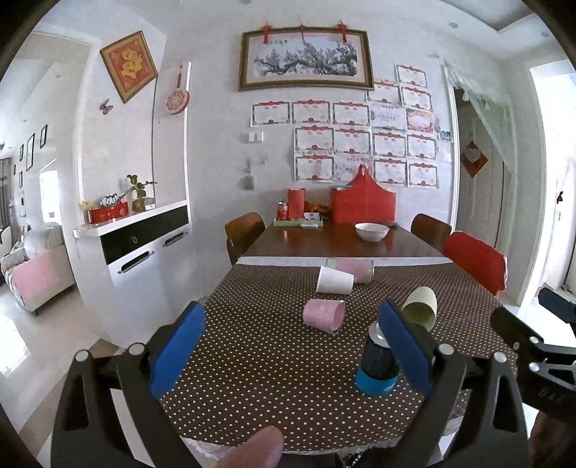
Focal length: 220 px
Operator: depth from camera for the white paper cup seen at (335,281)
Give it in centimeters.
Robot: The depth is 53.5cm.
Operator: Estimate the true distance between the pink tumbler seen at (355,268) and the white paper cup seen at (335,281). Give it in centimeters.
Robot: 8.4cm
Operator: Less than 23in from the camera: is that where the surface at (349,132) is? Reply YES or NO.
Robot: NO
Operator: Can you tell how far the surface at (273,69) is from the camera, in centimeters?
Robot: 126.0cm.
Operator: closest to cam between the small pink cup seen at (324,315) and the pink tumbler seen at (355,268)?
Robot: The small pink cup is the nearer one.
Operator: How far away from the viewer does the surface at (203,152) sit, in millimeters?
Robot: Approximately 1500mm.
